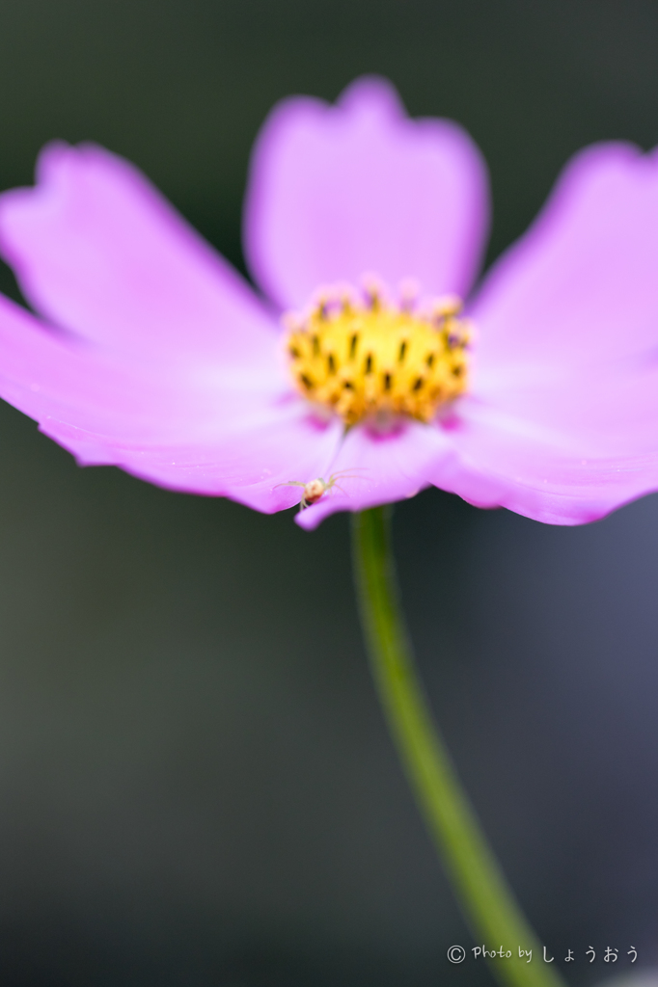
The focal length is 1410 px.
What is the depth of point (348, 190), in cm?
13.9
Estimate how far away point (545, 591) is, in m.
0.184
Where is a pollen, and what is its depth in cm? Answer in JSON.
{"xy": [379, 354], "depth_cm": 11.5}
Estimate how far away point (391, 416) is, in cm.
11.0
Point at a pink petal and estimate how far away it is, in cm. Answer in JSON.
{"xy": [363, 198], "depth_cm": 13.8}
